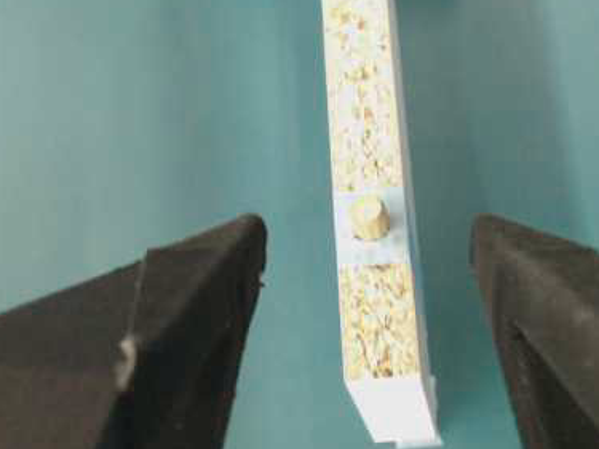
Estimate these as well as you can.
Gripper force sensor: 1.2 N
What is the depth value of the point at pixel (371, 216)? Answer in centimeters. 20.0 cm
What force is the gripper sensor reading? 1.2 N
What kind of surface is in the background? It is a smooth, plain blue-green surface.
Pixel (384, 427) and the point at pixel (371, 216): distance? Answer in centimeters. 5.4 cm
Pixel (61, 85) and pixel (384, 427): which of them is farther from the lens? Pixel (61, 85)
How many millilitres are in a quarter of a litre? 250 millilitres
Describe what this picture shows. Two dark gripper fingers are on either side of a long, pale bar with a short round peg standing on it, above a teal surface.
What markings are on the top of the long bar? Yellowish-brown flecks on a pale background
